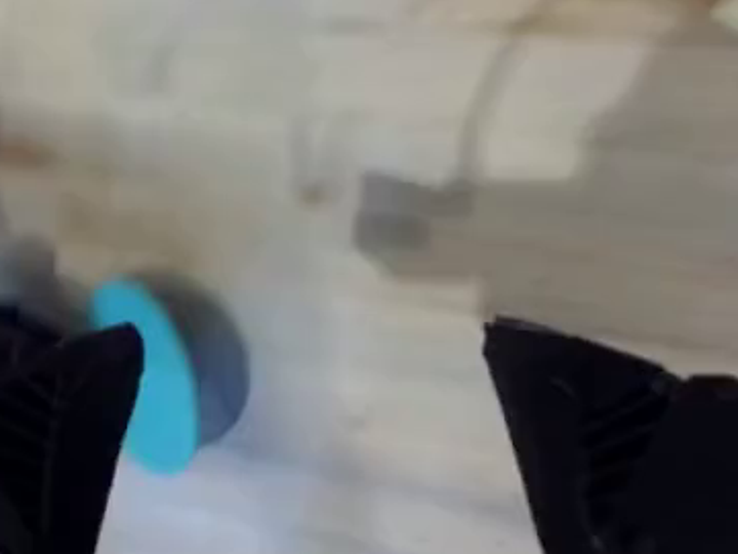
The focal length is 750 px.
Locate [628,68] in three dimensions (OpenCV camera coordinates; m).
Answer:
(0.111, -0.090, 0.336)

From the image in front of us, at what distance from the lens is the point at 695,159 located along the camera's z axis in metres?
0.338

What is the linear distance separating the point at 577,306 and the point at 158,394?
0.783 feet

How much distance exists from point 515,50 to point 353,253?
12.4 cm

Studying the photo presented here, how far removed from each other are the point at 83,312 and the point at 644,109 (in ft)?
1.066

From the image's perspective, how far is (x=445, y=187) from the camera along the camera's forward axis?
368 mm

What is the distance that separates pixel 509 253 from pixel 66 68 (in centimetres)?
25.9

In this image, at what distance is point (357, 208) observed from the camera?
15.05 inches

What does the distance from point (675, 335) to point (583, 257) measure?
55 mm

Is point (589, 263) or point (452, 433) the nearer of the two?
point (589, 263)

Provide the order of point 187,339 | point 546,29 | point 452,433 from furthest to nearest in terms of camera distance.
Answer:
point 187,339, point 452,433, point 546,29

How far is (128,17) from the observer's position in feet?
1.272

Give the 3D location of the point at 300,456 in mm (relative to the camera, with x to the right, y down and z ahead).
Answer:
(-40, 104, 429)

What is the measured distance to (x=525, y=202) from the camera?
361mm

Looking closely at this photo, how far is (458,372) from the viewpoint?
1.284ft

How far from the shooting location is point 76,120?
0.411 m

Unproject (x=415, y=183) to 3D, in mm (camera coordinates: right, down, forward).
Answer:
(22, -46, 371)

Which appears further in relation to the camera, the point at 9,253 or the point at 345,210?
the point at 9,253

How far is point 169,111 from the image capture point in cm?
39.5

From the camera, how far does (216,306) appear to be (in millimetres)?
418

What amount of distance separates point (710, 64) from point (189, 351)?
11.67 inches

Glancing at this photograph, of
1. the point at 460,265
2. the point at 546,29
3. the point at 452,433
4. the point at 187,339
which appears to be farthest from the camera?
the point at 187,339
